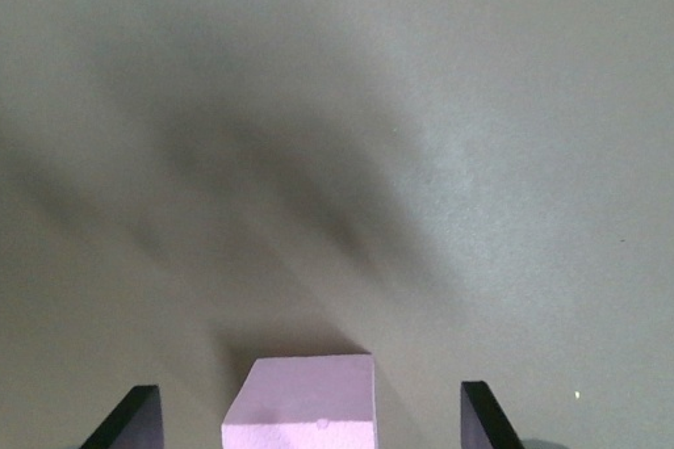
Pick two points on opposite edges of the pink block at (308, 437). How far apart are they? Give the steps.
Physical size ~ 6.0 cm
Opposite edges: (222, 441), (376, 435)
Size in pixels = sqrt((376 - 222)**2 + (441 - 435)**2) = 154 px
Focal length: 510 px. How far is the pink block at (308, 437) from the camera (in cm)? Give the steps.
Depth = focal length * physical size / size in pixels = 510 * 6.0 / 154 = 19.9 cm
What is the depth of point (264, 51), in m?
0.23
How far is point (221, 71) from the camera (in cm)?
23.6
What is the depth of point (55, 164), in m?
0.24
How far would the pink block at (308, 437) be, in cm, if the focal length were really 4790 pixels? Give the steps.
Depth = focal length * physical size / size in pixels = 4790 * 6.0 / 154 = 186.6 cm
